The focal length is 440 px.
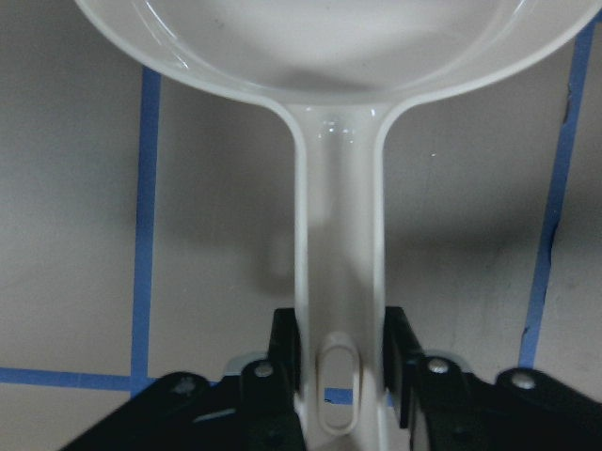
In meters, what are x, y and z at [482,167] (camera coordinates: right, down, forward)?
(0.101, -0.033, 0.255)

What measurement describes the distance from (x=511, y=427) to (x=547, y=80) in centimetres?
21.6

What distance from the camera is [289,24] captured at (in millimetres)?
196

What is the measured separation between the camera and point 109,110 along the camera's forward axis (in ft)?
0.778

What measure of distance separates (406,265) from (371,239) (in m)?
0.118

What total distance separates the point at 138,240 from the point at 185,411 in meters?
0.170

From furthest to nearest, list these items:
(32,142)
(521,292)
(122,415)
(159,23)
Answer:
(521,292)
(32,142)
(159,23)
(122,415)

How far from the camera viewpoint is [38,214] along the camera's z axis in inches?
9.58

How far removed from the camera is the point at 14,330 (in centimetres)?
25.2

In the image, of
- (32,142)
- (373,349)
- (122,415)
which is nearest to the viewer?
(122,415)

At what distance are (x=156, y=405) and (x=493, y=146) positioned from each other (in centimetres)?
22.8

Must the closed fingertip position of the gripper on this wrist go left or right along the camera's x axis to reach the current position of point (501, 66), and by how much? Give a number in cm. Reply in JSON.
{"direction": "right", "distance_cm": 5.8}

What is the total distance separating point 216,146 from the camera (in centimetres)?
24.4

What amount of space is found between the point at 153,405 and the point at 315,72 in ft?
0.511

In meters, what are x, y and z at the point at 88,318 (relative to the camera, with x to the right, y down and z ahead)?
(-0.127, 0.055, 0.254)

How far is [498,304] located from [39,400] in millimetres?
282

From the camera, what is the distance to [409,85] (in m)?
0.201

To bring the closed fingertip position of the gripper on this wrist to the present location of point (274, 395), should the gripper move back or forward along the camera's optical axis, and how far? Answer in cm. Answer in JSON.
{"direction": "back", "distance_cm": 6.0}

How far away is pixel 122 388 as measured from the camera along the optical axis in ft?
0.860

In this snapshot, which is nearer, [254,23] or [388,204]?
[254,23]

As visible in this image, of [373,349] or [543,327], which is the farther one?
[543,327]

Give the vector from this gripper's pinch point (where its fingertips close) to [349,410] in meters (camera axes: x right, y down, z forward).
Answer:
(0.004, 0.032, 0.008)

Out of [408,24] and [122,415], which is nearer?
[122,415]

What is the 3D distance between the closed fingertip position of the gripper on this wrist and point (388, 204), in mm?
114

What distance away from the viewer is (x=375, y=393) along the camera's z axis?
147 millimetres

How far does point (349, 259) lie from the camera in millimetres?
153

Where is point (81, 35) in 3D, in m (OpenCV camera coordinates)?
(-0.120, -0.100, 0.231)
